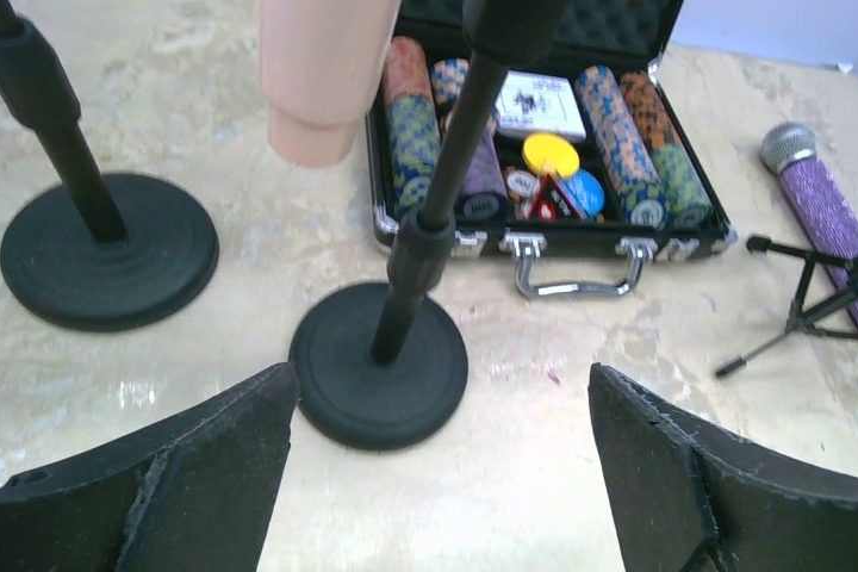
- What advance is still needed to bring the fingertips level with the black stand pole near (110, 247)?
- Around 13.4 cm
- How far do I need to slide sideways to line up with the black stand pole near (110, 247)?
- Left: 20.0 cm
